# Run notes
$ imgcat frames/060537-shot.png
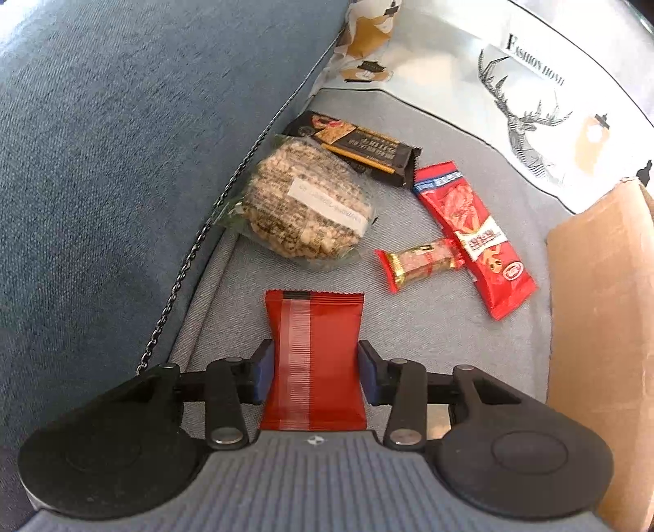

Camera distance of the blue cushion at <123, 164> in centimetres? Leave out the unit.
7.4
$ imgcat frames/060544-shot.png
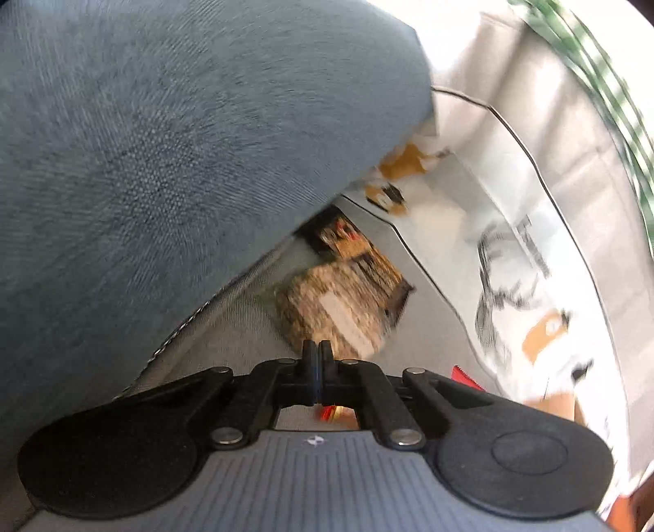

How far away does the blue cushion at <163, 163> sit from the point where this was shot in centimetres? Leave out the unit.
5.0
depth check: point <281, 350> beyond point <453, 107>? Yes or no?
no
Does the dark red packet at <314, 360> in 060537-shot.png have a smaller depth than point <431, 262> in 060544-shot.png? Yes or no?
yes
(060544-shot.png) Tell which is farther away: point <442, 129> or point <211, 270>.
point <442, 129>
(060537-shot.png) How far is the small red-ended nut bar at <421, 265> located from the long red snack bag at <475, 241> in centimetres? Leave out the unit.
6.6
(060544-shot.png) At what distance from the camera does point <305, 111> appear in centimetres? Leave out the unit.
8.8
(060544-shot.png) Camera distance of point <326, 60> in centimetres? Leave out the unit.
9.4
